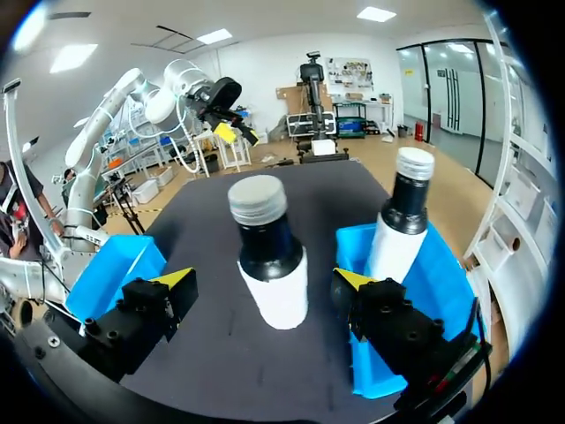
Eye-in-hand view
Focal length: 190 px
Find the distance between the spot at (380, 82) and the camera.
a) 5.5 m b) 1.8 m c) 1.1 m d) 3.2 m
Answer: d)
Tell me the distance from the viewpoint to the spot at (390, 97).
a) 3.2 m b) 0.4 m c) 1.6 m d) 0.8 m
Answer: a)
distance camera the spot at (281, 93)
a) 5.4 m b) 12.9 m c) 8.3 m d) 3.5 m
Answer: d)
